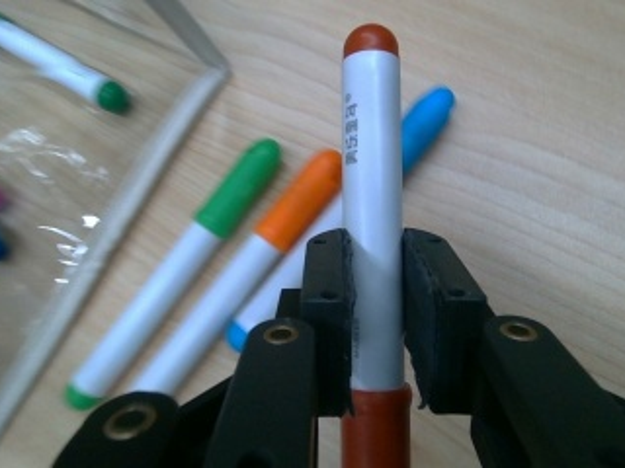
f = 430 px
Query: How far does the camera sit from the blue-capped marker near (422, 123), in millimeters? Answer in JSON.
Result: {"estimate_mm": 174}
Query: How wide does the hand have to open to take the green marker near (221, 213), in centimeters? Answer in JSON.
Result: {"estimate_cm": 1.4}
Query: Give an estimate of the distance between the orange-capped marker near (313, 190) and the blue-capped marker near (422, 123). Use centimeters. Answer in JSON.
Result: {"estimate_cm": 5.3}
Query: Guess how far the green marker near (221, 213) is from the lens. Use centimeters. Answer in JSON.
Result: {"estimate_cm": 17.6}
